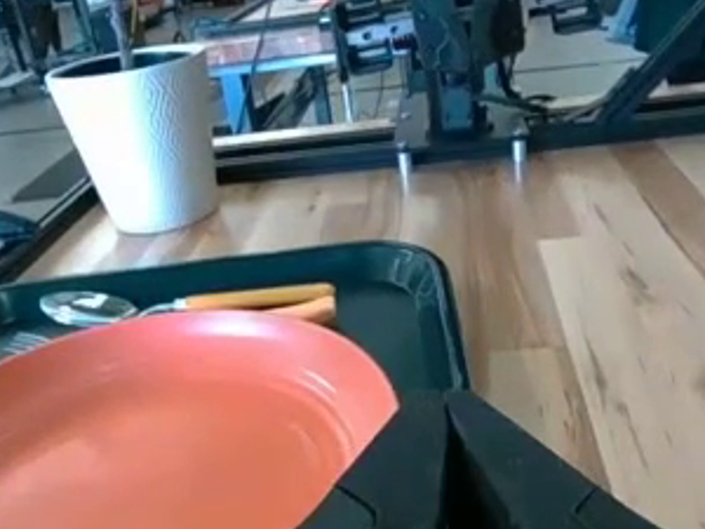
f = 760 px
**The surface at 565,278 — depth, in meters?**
Somewhere near 0.486 m.

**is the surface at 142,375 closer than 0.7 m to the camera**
Yes

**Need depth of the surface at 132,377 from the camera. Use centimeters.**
About 42.4 cm from the camera.

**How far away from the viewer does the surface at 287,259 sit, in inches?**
It's 20.8 in away.

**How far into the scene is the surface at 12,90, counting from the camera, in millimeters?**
Approximately 6000 mm.

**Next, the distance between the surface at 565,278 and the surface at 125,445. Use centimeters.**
The distance is about 28.3 cm.

